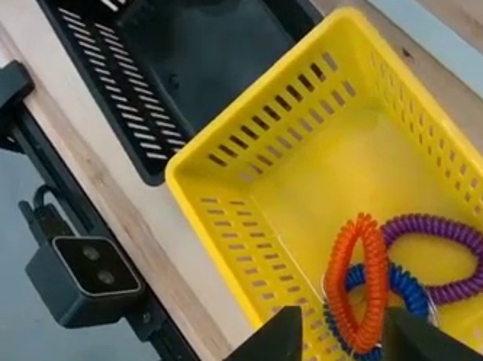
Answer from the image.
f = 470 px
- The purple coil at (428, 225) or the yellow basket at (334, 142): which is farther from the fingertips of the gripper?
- The yellow basket
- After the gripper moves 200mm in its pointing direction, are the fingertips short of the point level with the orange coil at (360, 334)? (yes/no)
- No
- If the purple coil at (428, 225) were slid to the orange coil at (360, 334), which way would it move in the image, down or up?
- Down
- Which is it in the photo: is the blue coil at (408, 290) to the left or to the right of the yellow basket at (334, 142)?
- Right
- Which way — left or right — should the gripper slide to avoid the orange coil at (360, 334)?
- Left
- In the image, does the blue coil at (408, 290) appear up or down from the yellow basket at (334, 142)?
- Down
